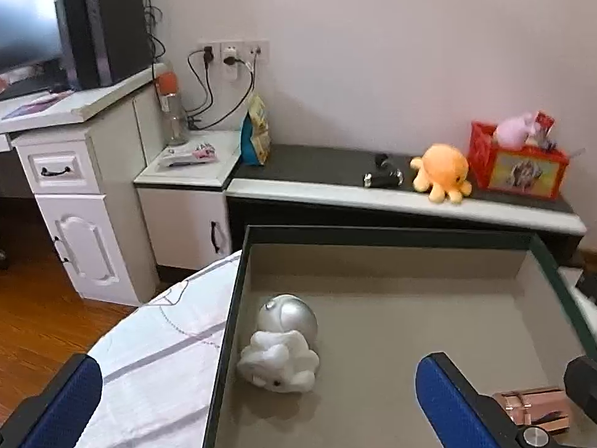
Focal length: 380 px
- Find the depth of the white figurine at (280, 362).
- 23.1 cm
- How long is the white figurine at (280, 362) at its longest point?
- 6.6 cm
